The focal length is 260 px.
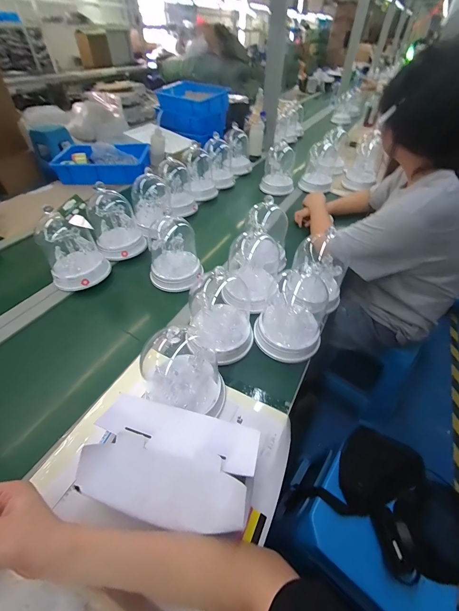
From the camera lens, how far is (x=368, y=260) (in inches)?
29.28

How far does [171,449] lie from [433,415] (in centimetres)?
148.0

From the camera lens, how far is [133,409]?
0.397 metres

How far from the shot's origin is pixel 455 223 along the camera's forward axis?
0.627 metres

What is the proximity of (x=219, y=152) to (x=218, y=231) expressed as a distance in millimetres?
353

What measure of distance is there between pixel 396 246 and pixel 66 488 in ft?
2.832

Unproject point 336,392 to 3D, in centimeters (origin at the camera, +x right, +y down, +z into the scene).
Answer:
(48.3, 39.3, 118.6)

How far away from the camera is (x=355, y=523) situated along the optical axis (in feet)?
1.946

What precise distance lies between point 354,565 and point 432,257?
0.734 metres

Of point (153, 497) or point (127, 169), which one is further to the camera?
point (127, 169)

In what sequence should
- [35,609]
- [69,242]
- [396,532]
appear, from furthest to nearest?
[69,242] > [396,532] > [35,609]

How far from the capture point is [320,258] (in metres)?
0.618

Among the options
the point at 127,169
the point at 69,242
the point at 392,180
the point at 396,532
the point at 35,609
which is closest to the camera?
the point at 35,609

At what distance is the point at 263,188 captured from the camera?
1.226 metres

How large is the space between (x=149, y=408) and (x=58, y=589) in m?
0.224

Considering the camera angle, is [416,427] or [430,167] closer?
[430,167]

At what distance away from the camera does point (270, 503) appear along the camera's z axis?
417 mm

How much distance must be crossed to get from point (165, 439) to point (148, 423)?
3.6 cm

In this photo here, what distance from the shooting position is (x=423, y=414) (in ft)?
4.294

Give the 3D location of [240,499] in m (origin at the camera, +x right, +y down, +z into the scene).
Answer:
(0.013, 0.230, 0.312)

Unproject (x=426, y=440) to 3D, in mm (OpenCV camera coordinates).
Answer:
(932, 640, 1242)

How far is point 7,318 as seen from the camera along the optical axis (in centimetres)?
65.2

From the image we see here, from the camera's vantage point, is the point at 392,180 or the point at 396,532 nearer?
the point at 396,532
